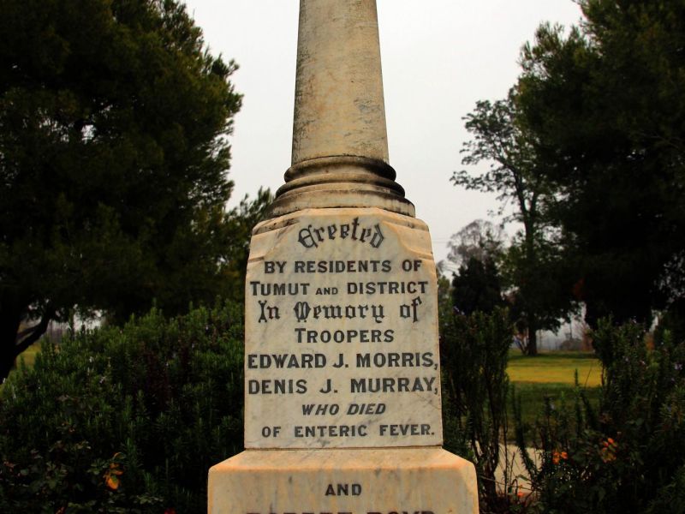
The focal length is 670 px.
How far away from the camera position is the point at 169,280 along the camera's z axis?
13.1 metres

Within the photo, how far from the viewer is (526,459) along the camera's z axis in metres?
5.00

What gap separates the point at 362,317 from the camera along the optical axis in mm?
3314

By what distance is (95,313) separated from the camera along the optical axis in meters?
13.6

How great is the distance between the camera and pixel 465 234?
5900 centimetres

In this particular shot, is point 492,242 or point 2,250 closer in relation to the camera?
point 2,250

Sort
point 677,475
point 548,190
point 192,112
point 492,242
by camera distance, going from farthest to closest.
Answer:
point 492,242 → point 548,190 → point 192,112 → point 677,475

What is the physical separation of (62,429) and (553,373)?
19.6 metres

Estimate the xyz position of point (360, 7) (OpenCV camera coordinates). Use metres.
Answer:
(0.11, -1.45, 3.88)

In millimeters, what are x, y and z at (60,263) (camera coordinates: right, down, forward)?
(-4895, 111, 11633)

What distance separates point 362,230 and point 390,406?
876 millimetres

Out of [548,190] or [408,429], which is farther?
[548,190]

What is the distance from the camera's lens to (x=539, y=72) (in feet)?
51.8

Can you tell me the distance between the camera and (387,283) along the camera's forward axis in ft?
11.0

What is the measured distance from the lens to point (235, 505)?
3.08 m

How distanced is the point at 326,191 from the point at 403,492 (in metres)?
1.54

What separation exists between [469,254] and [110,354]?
170ft

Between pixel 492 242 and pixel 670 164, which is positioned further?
pixel 492 242

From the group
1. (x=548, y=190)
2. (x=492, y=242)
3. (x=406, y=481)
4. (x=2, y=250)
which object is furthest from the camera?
(x=492, y=242)

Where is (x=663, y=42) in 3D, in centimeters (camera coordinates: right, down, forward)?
(585, -391, 1223)

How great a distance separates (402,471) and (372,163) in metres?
1.63

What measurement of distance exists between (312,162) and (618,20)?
11802 mm

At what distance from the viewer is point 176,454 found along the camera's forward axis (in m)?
4.52
